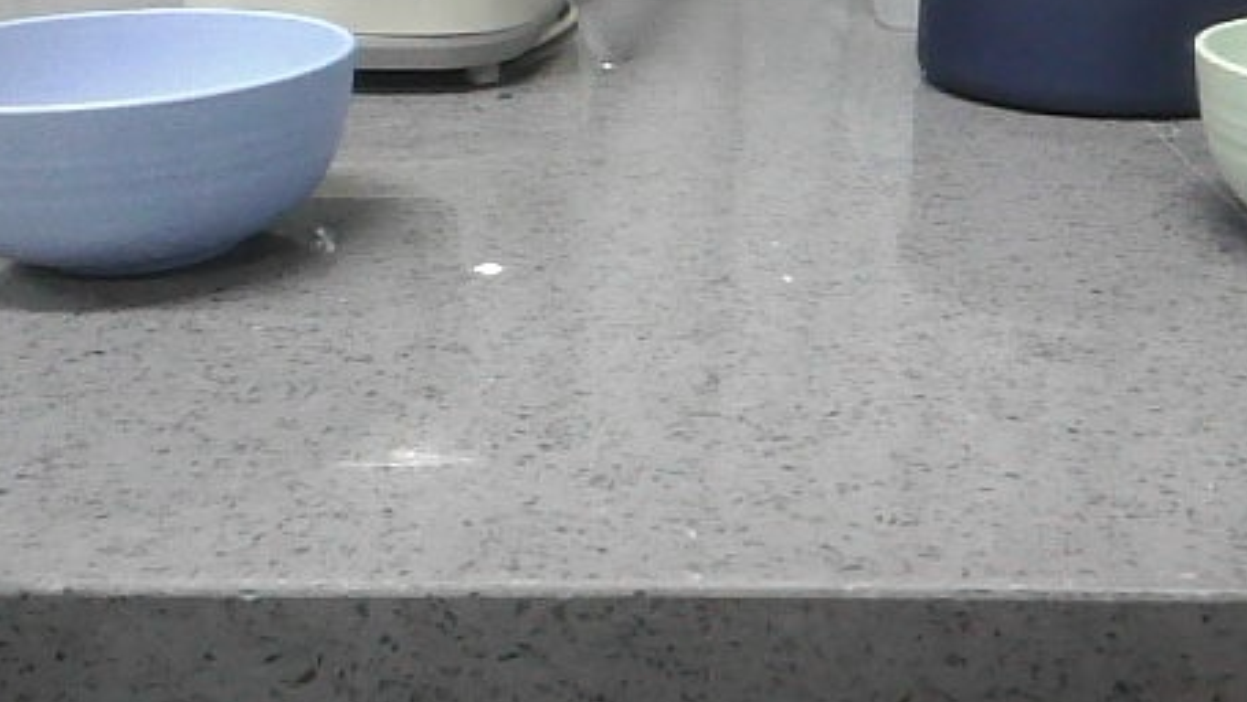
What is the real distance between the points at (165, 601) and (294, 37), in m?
0.25
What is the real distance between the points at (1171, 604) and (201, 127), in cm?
26.1
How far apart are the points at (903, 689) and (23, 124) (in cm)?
24.9
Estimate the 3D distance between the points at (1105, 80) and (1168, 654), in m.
0.34
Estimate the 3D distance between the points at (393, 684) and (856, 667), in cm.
8.6
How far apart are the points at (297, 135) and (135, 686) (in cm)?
17.3
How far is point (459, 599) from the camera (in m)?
0.24
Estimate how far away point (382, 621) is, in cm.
24.6
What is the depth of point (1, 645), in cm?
24.8
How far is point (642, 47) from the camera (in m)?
0.89
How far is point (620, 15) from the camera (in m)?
0.90
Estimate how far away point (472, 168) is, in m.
0.59
